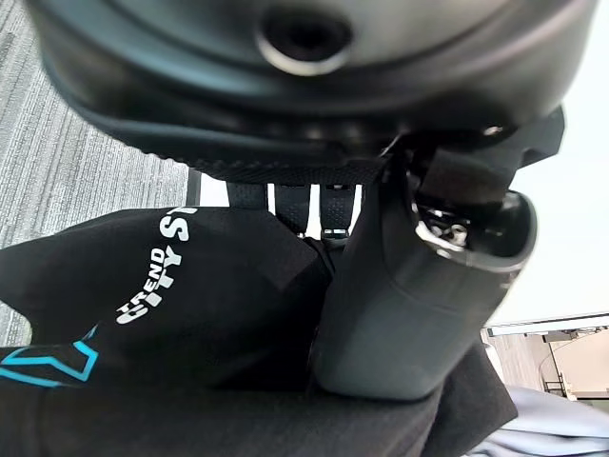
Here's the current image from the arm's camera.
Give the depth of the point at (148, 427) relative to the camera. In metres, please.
0.079 m
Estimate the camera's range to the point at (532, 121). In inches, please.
2.4 in
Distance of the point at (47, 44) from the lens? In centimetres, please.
4.7 cm
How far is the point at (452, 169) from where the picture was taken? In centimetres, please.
6.2 cm
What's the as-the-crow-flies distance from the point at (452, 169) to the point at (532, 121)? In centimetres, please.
1.9 cm
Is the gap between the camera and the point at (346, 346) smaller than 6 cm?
nope
